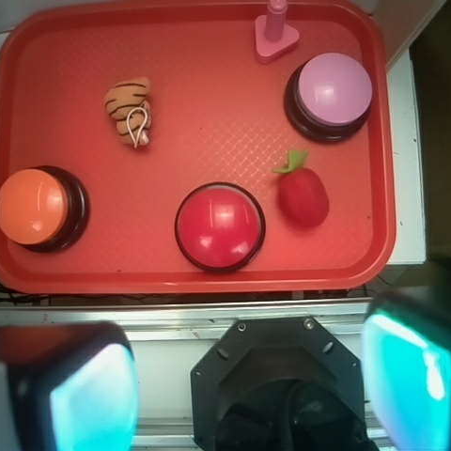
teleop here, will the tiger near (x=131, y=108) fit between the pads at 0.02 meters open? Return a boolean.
false
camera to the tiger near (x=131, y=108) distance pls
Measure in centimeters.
27.3
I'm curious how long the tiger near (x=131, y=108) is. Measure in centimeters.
5.7
